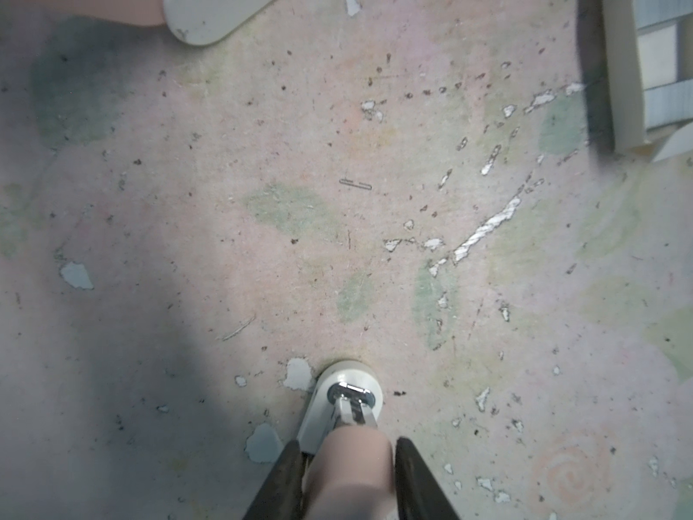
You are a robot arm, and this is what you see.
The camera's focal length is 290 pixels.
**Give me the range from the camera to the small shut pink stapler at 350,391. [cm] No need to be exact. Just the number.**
12

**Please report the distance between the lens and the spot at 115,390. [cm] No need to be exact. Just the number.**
12

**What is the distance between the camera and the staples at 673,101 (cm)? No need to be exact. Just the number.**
11

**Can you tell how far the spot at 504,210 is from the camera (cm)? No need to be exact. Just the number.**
11

